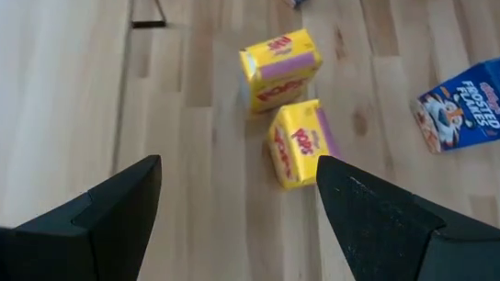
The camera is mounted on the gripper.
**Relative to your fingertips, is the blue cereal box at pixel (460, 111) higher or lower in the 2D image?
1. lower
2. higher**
2

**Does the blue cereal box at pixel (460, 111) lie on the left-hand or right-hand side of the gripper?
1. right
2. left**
1

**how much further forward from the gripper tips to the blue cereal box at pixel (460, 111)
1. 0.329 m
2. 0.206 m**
2

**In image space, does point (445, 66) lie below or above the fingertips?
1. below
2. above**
2

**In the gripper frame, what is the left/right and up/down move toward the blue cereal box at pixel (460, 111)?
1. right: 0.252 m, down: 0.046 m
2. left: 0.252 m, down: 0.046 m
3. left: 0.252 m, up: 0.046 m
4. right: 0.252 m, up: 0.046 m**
1

